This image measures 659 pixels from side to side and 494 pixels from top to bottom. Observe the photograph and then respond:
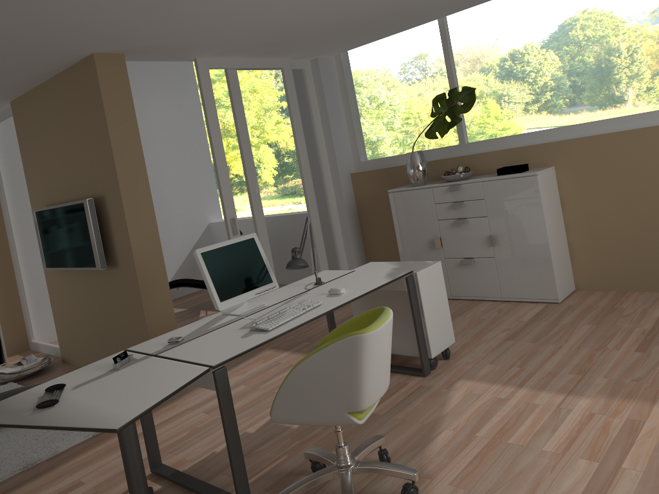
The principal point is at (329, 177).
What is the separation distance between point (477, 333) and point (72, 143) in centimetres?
364

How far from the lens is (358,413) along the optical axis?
232cm

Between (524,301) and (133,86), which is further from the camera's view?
(133,86)

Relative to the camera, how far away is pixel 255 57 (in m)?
5.61

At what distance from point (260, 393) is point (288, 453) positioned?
925mm

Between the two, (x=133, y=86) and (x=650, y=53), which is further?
(x=133, y=86)

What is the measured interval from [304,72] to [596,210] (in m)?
3.26

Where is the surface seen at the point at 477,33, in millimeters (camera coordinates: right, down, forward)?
(1379, -1332, 5264)

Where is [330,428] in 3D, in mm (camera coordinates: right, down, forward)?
(5, 1426, 3216)

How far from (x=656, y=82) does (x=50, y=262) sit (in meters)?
5.33

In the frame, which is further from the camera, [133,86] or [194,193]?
[194,193]

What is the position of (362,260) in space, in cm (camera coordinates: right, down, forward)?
(37, 95, 638)

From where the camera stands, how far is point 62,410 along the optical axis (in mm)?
2307

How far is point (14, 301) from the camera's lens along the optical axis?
6340 mm

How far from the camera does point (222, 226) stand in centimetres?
814

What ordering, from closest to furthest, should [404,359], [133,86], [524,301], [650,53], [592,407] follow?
[592,407] < [404,359] < [650,53] < [524,301] < [133,86]

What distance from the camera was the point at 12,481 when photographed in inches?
129

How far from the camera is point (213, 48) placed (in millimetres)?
4902

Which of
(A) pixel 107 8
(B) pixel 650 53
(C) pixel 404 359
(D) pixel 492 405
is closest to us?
(D) pixel 492 405

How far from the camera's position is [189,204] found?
8137mm

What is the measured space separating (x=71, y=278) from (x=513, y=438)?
4.10 m

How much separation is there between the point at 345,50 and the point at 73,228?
3.23 metres

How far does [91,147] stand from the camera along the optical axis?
4562 millimetres
